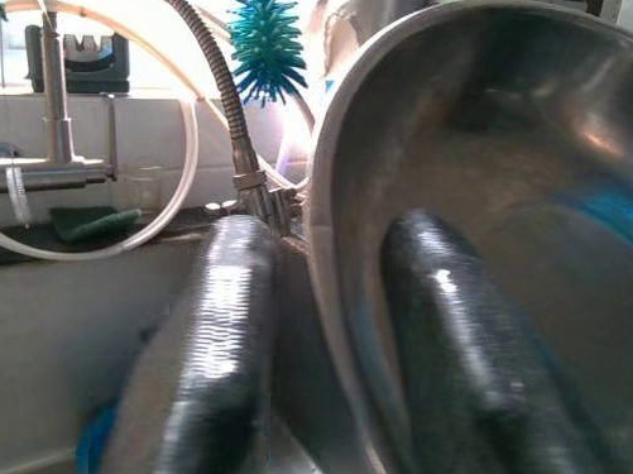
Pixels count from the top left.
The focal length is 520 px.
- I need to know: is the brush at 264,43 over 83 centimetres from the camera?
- no
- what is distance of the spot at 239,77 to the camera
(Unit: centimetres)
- The spot at 239,77 lies at roughly 35.9 centimetres from the camera.
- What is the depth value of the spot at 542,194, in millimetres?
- Measured from the camera, the spot at 542,194 is 178 millimetres away.
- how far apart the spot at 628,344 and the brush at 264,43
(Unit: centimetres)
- A straight line from the spot at 628,344 to the brush at 264,43 would be 29.6 centimetres long.
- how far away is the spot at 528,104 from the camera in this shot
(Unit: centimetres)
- The depth of the spot at 528,104 is 17.3 centimetres.
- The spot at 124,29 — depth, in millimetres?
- From where the picture was taken, the spot at 124,29 is about 399 millimetres away.
